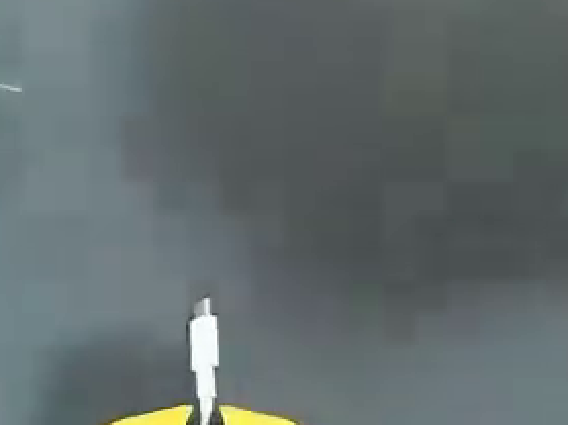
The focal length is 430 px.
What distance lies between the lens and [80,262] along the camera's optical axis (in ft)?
0.575

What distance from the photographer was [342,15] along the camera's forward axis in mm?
177

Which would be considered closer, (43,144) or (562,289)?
(562,289)

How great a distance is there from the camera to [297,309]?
0.160 meters

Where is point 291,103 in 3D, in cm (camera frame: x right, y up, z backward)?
(0.4, 4.4, -17.4)

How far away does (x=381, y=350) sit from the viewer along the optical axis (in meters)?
0.153

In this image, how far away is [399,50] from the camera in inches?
6.75

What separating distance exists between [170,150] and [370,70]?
0.091 metres

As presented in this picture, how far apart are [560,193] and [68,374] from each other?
0.227 metres

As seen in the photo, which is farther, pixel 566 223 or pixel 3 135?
pixel 3 135

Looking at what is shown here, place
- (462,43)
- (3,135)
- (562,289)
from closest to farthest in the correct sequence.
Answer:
(562,289) < (462,43) < (3,135)

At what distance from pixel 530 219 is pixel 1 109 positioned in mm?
262

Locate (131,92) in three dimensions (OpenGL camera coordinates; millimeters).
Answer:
(-68, 55, -184)

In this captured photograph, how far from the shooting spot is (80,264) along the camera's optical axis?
0.175 m

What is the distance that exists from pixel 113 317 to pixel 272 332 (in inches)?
2.68

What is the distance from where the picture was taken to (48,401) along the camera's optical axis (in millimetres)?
167

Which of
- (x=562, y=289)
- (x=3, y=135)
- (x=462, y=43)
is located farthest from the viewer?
(x=3, y=135)

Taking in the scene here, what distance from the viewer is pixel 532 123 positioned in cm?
15.9

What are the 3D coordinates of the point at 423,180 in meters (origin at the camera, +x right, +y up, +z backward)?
(0.055, 0.012, -0.162)

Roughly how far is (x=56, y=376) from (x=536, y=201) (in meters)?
0.221

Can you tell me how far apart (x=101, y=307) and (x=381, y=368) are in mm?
118

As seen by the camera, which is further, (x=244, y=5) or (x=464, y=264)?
(x=244, y=5)

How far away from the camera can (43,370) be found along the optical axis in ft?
0.556
